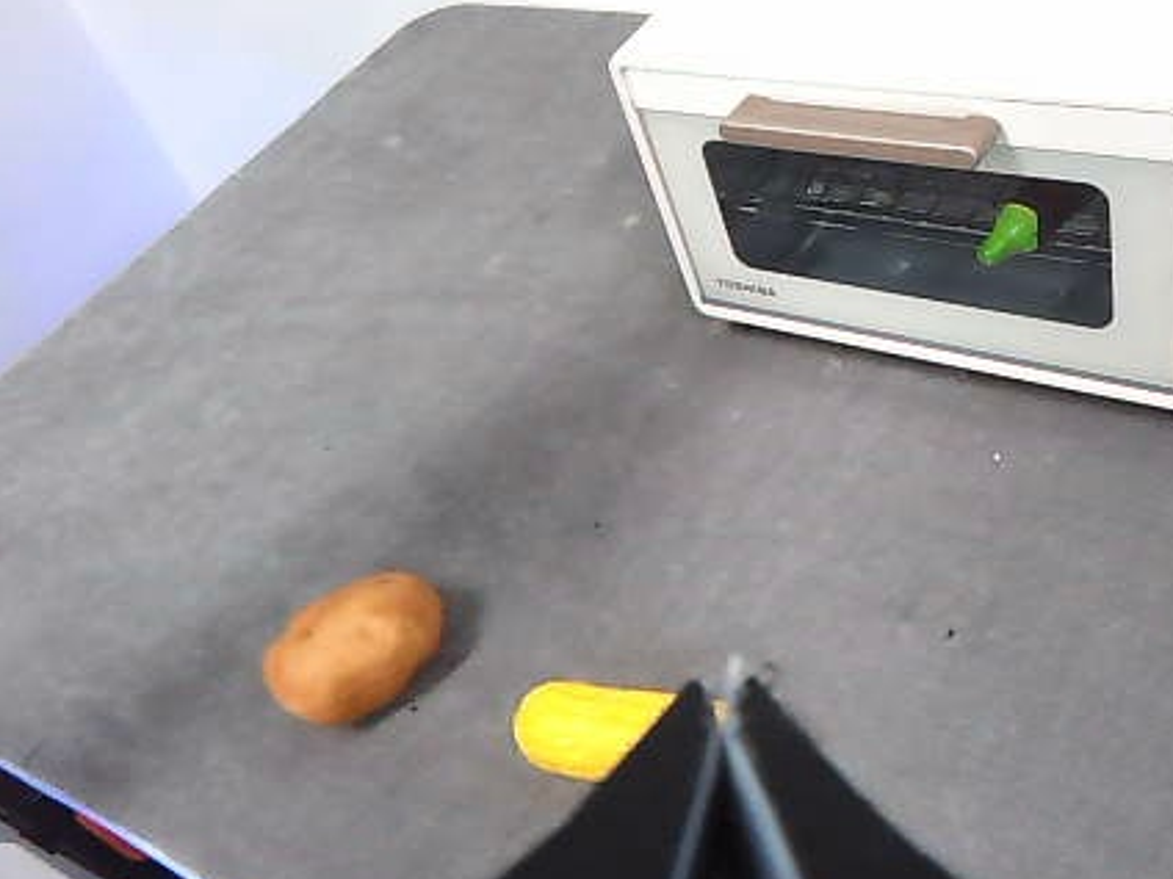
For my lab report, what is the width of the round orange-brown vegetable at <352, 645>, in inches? 2.5
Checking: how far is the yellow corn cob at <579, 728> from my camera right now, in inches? 22.5
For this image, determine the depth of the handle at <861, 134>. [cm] 56.5
